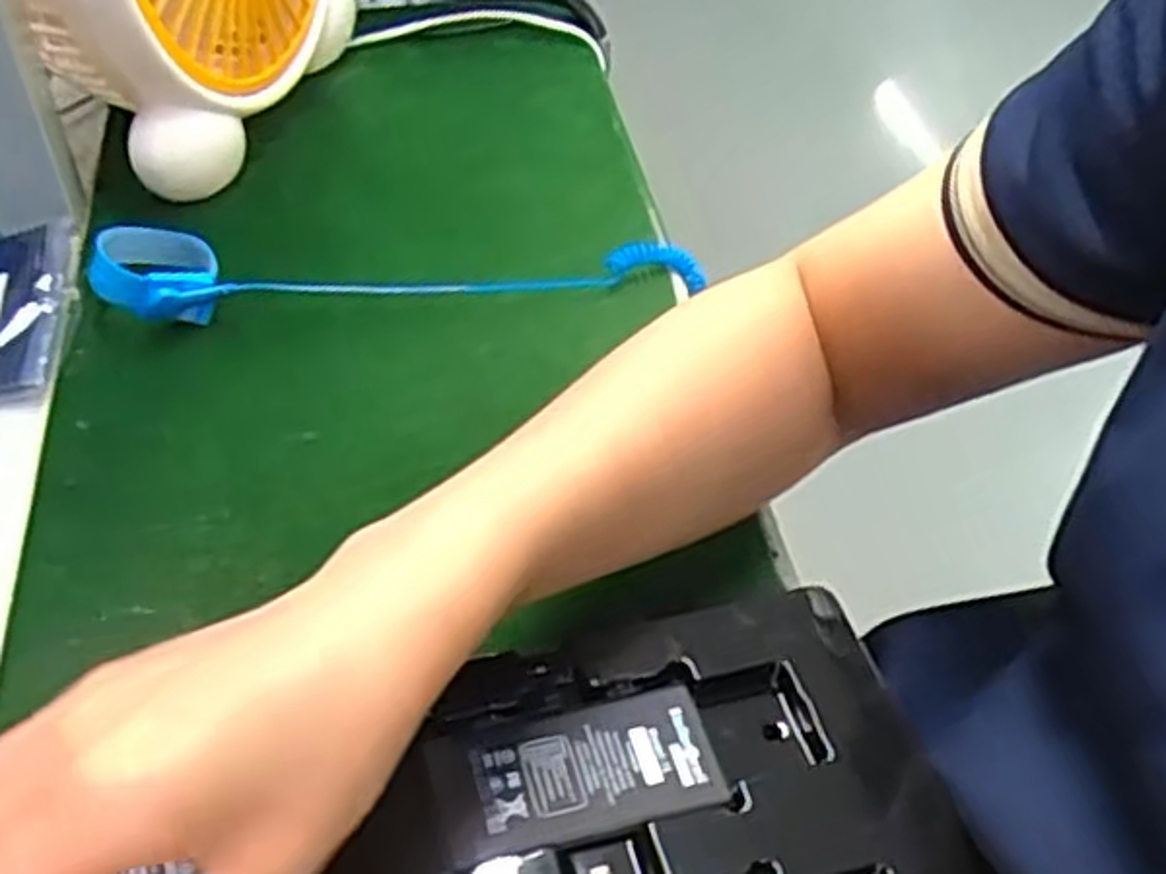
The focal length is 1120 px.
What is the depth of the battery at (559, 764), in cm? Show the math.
Edges: (440, 804), (711, 743)
True size ≈ 8.6 cm
Apparent size = √((711 - 440)² + (804 - 743)²) = 278 px
Distance from the camera = focal length · true size / apparent size = 1120 · 8.6 / 278 = 34.6 cm
